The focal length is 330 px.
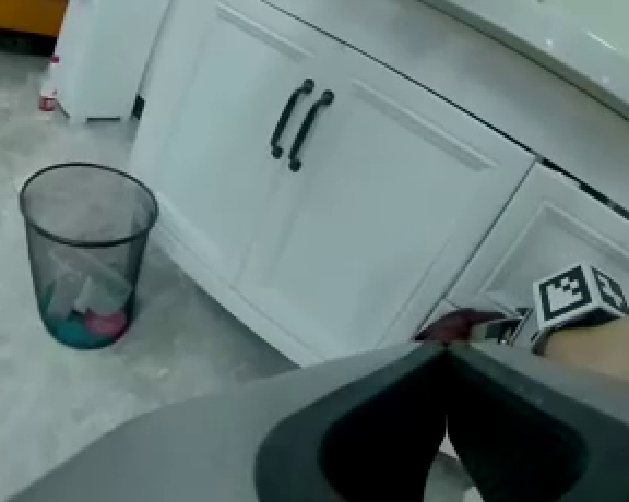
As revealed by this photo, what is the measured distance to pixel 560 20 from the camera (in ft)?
0.72

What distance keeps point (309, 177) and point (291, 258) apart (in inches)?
5.28

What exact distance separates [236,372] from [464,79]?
2.287 ft

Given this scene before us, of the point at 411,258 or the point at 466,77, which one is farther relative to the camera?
the point at 411,258

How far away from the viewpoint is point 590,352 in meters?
0.22

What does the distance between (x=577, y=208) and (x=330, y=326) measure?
1.329ft

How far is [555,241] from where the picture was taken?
0.33m

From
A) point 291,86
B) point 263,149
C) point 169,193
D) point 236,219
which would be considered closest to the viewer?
point 291,86

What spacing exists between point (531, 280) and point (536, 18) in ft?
1.05

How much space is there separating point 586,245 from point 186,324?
787 millimetres

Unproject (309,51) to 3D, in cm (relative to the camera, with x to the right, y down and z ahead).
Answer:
(-2.3, -27.0, 41.5)

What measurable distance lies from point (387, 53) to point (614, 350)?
41.0 centimetres

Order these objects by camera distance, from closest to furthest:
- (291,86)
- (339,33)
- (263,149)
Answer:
1. (339,33)
2. (291,86)
3. (263,149)

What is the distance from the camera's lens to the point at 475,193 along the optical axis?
0.36 meters

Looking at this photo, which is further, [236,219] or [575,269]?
[236,219]

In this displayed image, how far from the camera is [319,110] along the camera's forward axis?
434 millimetres

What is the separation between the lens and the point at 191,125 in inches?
22.45

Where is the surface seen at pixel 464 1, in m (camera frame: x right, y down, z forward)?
(0.142, -0.268, 0.263)

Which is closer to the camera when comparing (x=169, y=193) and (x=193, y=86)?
(x=193, y=86)

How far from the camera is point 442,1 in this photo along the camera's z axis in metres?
0.28

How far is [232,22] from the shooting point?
467mm

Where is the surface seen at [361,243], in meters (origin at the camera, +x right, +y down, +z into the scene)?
(0.064, -0.010, 0.468)

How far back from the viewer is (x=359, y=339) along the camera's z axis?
528 millimetres
